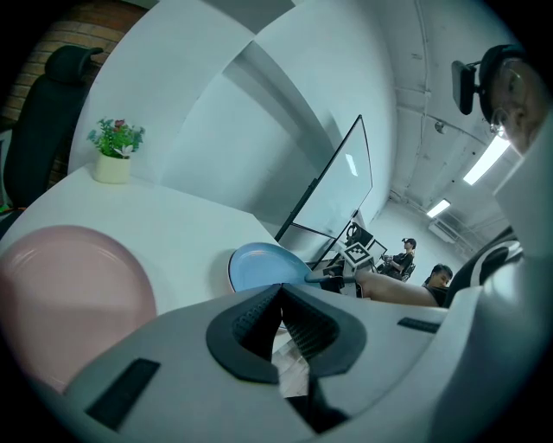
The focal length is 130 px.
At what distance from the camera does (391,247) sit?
145.86 inches

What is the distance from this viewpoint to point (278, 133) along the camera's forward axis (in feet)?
2.51

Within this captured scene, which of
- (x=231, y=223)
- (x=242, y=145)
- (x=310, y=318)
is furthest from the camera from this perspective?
(x=242, y=145)

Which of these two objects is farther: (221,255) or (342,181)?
(342,181)

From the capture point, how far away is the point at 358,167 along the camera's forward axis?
102.6 cm

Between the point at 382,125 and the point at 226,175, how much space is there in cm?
201.3

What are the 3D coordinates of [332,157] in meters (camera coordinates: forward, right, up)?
(0.764, 0.338, 0.402)

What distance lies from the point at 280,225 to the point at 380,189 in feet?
9.45

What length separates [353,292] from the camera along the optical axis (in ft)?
0.90

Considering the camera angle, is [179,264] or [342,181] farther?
[342,181]

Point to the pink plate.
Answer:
(61,303)

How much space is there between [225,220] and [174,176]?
1.226 ft

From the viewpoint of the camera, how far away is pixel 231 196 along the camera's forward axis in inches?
32.62

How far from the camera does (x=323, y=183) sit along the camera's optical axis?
83.5cm

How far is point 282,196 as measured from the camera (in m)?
1.10

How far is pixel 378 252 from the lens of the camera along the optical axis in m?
2.48

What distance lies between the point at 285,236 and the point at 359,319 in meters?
1.43

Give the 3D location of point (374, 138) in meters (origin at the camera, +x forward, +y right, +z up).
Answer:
(1.269, 1.187, 1.021)
